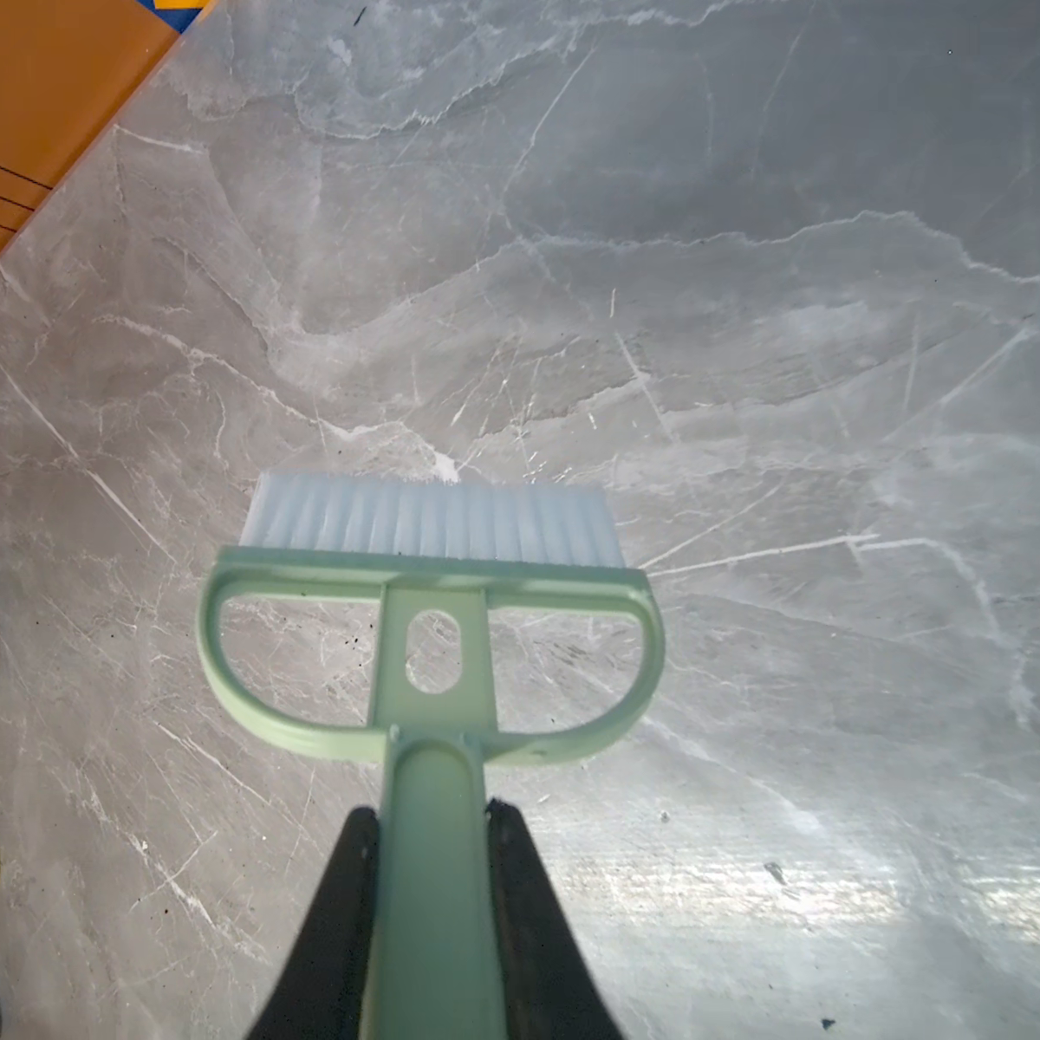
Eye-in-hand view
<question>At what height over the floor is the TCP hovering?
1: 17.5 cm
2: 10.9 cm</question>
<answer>1</answer>
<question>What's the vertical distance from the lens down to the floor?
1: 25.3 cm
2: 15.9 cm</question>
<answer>1</answer>
